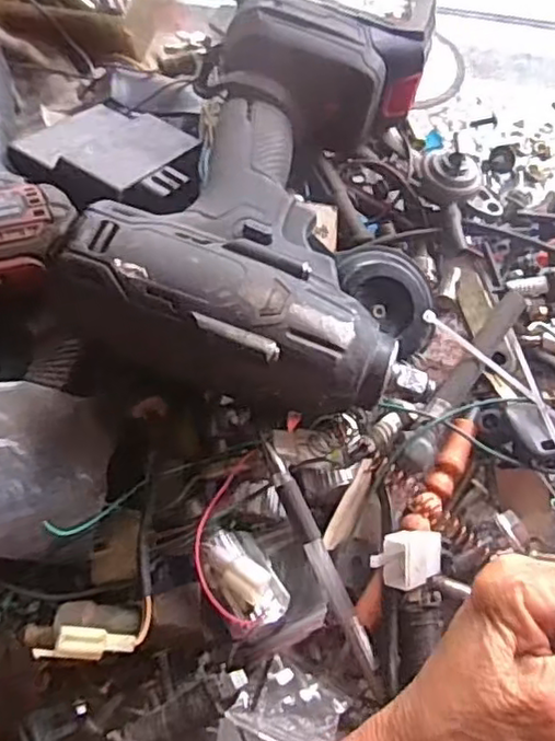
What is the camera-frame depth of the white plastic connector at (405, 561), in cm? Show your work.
Edges: (370, 561), (441, 561)
Real size across the line of sight ≈ 3.3 cm
Size in the image = 441 - 370 = 71 px
Focal length ≈ 700 px
Depth = focal length · real size / size in the image = 700 · 3.3 / 71 = 32.5 cm
